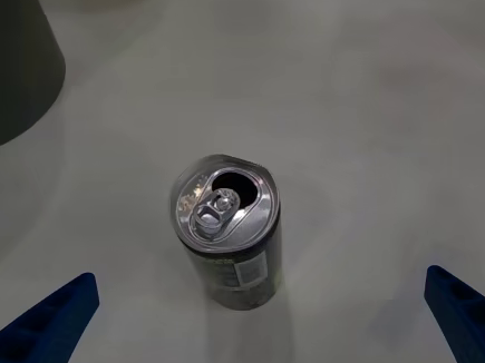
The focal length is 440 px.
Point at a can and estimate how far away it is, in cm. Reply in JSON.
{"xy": [230, 229], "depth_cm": 20.2}
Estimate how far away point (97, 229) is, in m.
0.317
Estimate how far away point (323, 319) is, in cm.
27.7
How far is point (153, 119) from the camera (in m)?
0.370
